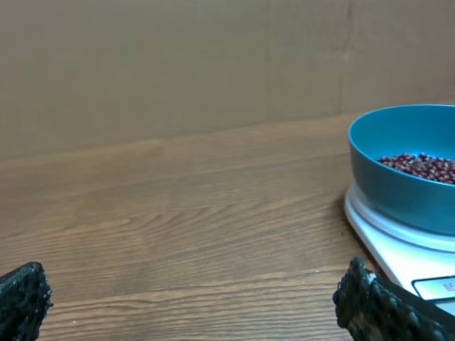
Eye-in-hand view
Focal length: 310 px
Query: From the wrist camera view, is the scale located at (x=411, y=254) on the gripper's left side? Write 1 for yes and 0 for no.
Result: 0
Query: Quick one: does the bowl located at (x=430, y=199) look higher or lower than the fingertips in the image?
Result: The bowl located at (x=430, y=199) is higher in the image.
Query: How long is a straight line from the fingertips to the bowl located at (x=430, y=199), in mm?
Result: Roughly 229 mm.
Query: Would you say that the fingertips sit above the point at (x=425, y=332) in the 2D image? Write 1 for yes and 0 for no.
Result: 1.
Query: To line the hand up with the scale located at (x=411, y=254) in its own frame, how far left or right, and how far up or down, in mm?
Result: You'd move 188 mm right and 112 mm down.
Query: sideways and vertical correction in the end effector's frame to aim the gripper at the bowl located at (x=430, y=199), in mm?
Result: You'd move 179 mm right and 51 mm down.
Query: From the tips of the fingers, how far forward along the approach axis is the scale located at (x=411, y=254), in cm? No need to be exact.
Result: The scale located at (x=411, y=254) is 14 cm ahead.
